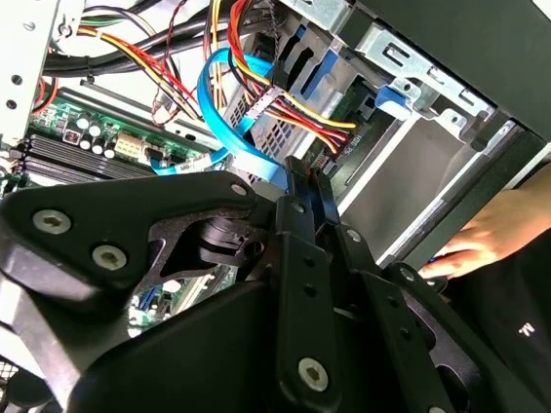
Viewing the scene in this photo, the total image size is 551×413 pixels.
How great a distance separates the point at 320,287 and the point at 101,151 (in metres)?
0.27

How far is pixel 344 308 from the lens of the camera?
0.10m

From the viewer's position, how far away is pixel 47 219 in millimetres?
71

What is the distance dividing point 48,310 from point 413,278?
0.10 meters

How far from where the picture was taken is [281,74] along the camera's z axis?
0.16 metres

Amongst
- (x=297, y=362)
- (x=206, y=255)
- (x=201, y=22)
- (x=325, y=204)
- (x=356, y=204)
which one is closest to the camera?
(x=297, y=362)

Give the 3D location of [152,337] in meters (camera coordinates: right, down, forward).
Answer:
(-0.021, 0.023, 0.066)

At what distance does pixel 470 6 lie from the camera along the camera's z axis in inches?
5.69

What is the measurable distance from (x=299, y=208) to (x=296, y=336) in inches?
2.28

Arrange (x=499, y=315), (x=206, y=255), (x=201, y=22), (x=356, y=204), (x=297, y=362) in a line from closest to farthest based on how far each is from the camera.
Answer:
(x=297, y=362) < (x=206, y=255) < (x=201, y=22) < (x=356, y=204) < (x=499, y=315)

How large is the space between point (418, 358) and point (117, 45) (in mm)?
223

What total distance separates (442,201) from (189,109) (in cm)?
16.1

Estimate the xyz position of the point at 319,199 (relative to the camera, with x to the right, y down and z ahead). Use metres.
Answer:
(0.016, -0.003, 0.142)

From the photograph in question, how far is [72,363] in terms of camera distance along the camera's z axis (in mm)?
61

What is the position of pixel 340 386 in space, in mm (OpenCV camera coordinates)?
(11, 31, 65)

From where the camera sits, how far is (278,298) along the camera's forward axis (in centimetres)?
7.9

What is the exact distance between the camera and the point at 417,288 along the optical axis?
4.57 inches

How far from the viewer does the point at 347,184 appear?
0.21 metres

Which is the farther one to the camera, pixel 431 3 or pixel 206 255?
pixel 431 3

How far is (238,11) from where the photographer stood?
16.8 centimetres

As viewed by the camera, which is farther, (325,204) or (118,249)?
(325,204)

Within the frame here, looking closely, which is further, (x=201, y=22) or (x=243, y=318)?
(x=201, y=22)

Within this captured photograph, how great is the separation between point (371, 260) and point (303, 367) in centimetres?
6.3
